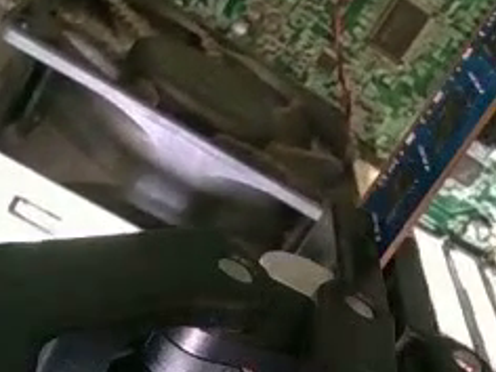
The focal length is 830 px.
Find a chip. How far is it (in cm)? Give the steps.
Location: (404, 19)
Endpoints: (384, 50), (414, 5)
Size in pixels = √((414 − 384)² + (50 − 5)²) = 54 px
True size ≈ 2.0 cm
Distance from the camera = focal length × true size ÷ size in pixels = 830 × 2.0 ÷ 54 = 30.7 cm
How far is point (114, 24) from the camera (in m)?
0.216
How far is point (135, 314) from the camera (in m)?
0.097
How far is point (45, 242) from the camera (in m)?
0.098
